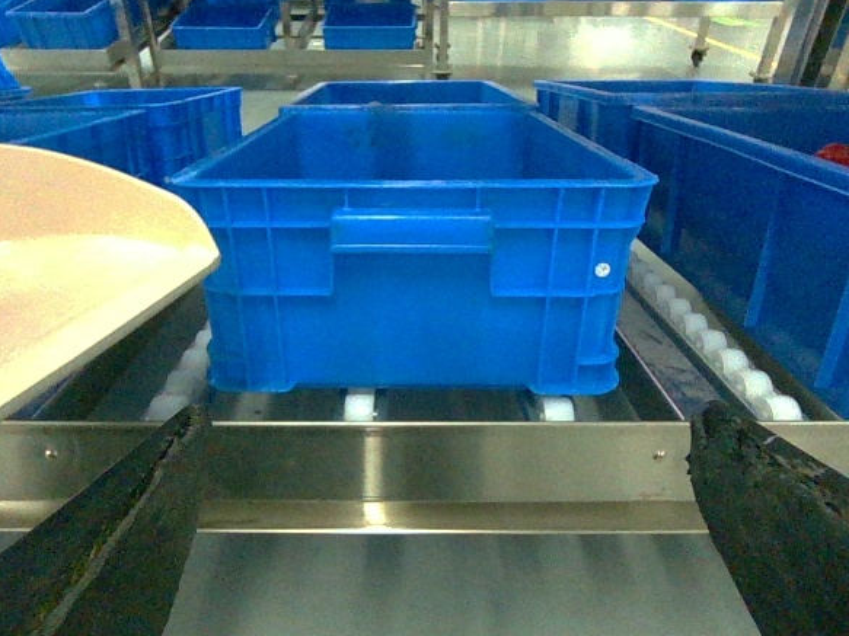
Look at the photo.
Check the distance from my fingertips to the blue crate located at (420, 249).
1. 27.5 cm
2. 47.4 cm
1.
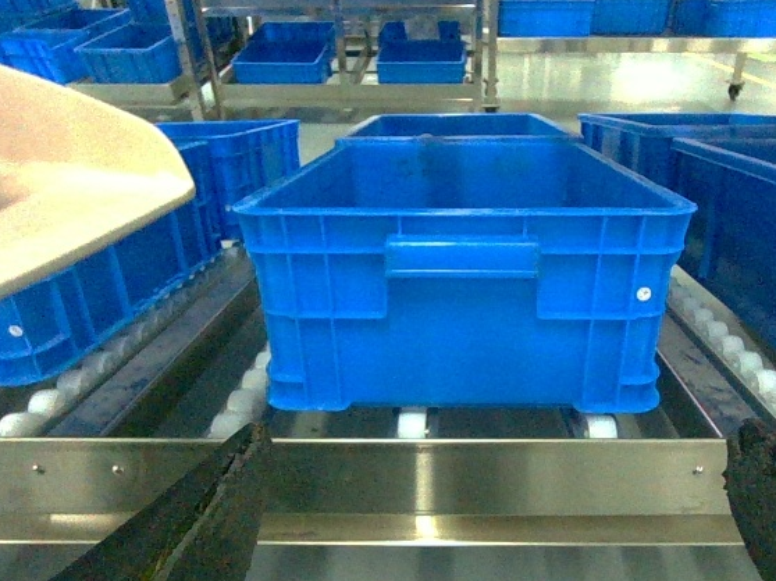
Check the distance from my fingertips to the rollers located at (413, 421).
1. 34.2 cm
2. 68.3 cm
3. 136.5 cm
1.
